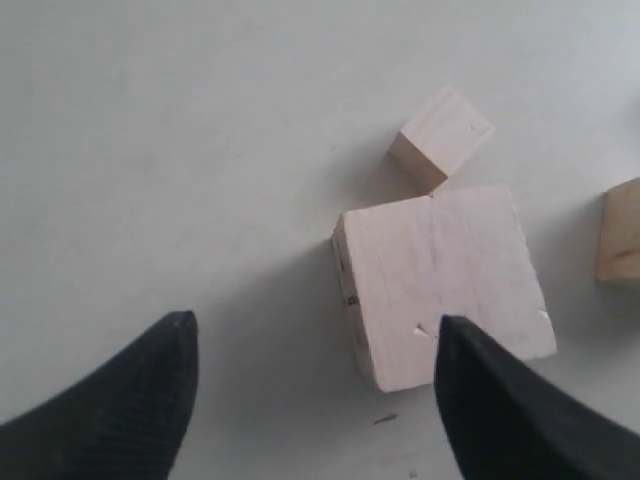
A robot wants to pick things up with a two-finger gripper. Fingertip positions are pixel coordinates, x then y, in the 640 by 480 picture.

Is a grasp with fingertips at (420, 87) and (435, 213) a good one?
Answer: No

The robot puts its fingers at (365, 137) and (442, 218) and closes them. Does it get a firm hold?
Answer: No

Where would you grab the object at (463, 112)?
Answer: [[375, 144], [489, 152]]

